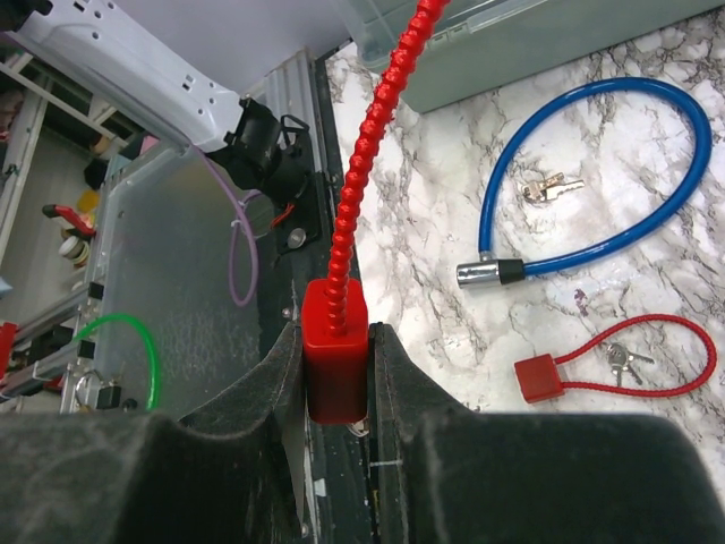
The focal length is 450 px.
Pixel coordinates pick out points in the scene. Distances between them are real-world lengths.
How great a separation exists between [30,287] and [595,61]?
2409mm

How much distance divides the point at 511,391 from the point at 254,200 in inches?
18.57

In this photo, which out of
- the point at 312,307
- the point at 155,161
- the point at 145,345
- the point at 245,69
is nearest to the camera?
the point at 312,307

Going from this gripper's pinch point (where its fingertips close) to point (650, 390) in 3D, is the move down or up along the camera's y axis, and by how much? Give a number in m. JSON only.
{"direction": "down", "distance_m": 0.067}

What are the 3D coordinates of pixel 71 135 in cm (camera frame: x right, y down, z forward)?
(-174.8, -83.1, 260.9)

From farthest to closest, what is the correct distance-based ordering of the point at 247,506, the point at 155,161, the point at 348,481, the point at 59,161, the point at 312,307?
the point at 59,161 → the point at 155,161 → the point at 348,481 → the point at 312,307 → the point at 247,506

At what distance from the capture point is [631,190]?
0.390 meters

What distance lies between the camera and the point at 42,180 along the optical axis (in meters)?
2.375

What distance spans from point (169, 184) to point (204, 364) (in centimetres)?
40.9

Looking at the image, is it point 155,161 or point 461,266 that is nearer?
point 461,266

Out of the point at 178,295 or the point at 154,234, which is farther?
the point at 154,234

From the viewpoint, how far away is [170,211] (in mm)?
802

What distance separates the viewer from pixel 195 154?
82.6 centimetres

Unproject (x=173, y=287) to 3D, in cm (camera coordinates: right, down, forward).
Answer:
(-30.7, 1.9, 70.8)

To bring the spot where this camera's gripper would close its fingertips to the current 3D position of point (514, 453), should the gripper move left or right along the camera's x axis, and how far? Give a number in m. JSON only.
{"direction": "right", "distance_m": 0.017}

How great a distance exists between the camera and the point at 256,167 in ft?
1.750

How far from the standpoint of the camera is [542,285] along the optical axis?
0.403 metres

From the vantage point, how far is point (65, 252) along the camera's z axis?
2.231 meters

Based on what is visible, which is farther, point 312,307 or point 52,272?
point 52,272

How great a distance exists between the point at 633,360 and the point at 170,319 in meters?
0.613

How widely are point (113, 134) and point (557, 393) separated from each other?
293.3 centimetres

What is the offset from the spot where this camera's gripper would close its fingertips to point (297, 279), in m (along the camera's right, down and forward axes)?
(-0.082, -0.014, 0.418)

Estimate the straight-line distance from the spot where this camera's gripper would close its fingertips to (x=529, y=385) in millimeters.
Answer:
262

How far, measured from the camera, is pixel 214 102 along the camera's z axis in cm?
48.3

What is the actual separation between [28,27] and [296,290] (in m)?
0.355

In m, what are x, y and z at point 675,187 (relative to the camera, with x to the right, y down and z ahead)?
(0.263, -0.074, 0.372)

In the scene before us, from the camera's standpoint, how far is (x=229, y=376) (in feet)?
1.868
